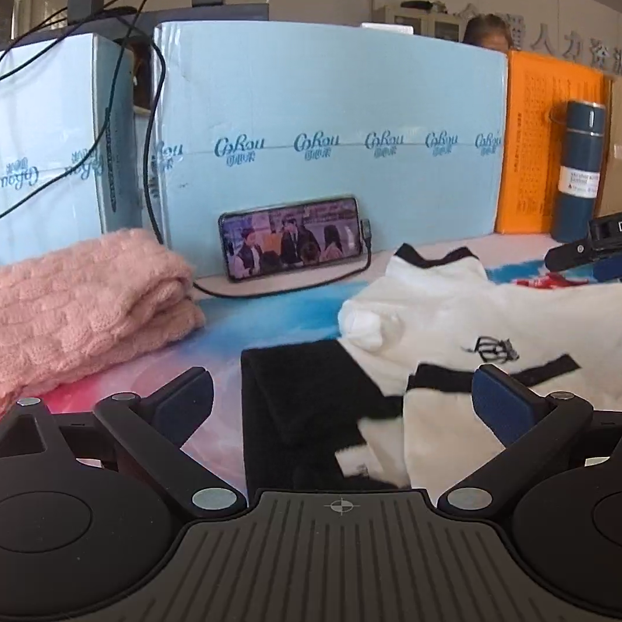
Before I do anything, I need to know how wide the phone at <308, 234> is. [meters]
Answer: 0.073 m
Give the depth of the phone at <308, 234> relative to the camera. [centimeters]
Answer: 49.6 cm
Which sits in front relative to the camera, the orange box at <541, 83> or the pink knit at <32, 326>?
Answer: the pink knit
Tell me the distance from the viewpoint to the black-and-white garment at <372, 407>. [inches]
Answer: 10.5 in
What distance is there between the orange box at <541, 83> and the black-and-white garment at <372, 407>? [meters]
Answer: 0.576 m
